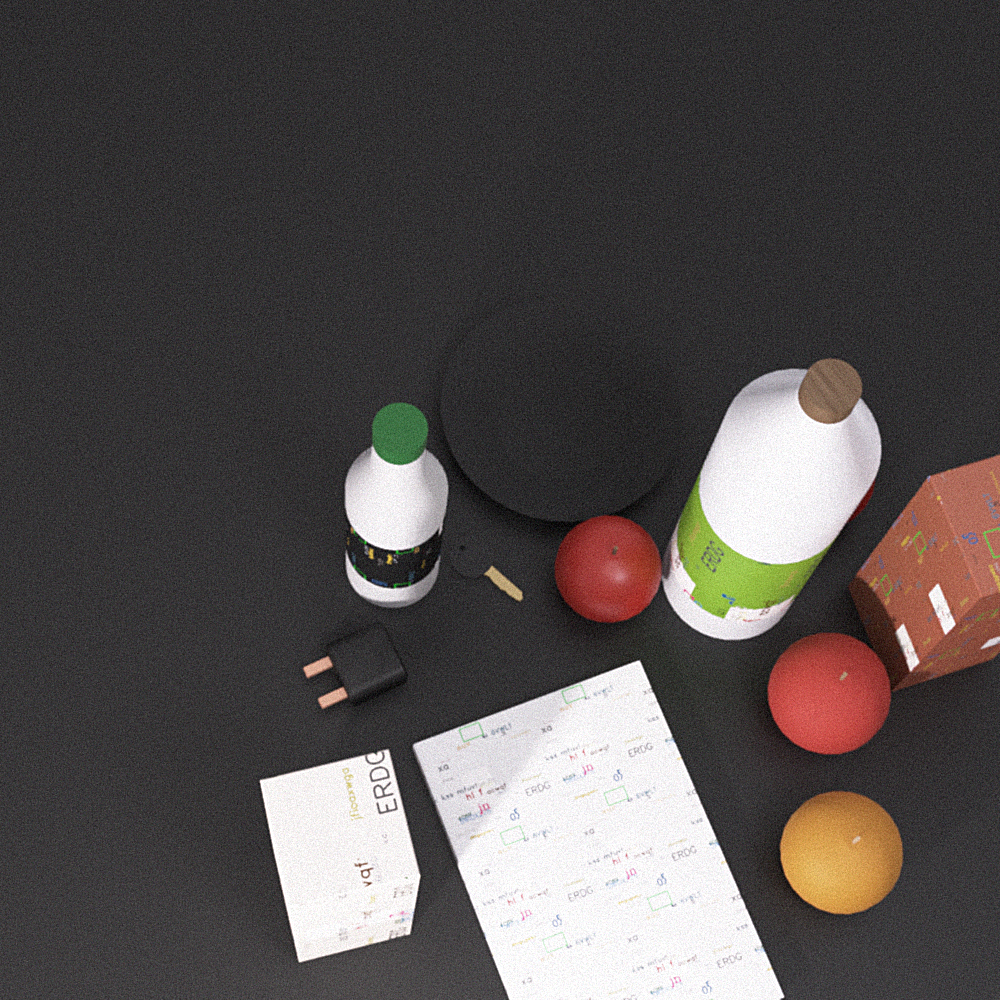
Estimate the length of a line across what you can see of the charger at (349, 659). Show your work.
Physical size ≈ 4.3 cm
Endpoints: (340, 638), (368, 699)
Size in pixels = √((368 − 340)² + (699 − 638)²) = 67 px
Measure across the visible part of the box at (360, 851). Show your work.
Physical size ≈ 6.9 cm
Endpoints: (279, 871), (410, 839)
Size in pixels = √((410 − 279)² + (871 − 839)²) = 135 px
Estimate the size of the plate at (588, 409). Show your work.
Physical size ≈ 16.0 cm
Endpoints: (441, 409), (682, 409)
Size in pixels = 682 − 441 = 241 px
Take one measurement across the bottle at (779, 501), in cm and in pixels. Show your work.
Physical size ≈ 8.6 cm
Endpoints: (708, 454), (834, 538)
Size in pixels = √((834 − 708)² + (538 − 454)²) = 151 px
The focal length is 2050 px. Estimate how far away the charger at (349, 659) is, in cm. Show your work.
Depth = focal length × physical size ÷ size in pixels = 2050 × 4.3 ÷ 67 = 131.6 cm
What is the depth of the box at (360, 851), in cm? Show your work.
Depth = focal length × physical size ÷ size in pixels = 2050 × 6.9 ÷ 135 = 104.8 cm
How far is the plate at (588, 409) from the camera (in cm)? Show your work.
Depth = focal length × physical size ÷ size in pixels = 2050 × 16.0 ÷ 241 = 136.1 cm
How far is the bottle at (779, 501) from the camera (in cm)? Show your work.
Depth = focal length × physical size ÷ size in pixels = 2050 × 8.6 ÷ 151 = 116.8 cm
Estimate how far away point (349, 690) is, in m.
1.270
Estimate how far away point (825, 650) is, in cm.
125.6
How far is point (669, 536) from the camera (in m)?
1.344
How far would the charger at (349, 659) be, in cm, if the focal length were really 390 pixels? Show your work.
Depth = focal length × physical size ÷ size in pixels = 390 × 4.3 ÷ 67 = 25.0 cm
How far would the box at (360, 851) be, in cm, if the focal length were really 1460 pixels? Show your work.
Depth = focal length × physical size ÷ size in pixels = 1460 × 6.9 ÷ 135 = 74.6 cm
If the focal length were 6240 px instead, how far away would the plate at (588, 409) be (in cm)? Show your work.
Depth = focal length × physical size ÷ size in pixels = 6240 × 16.0 ÷ 241 = 414.3 cm
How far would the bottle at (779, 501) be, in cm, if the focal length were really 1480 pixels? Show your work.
Depth = focal length × physical size ÷ size in pixels = 1480 × 8.6 ÷ 151 = 84.3 cm
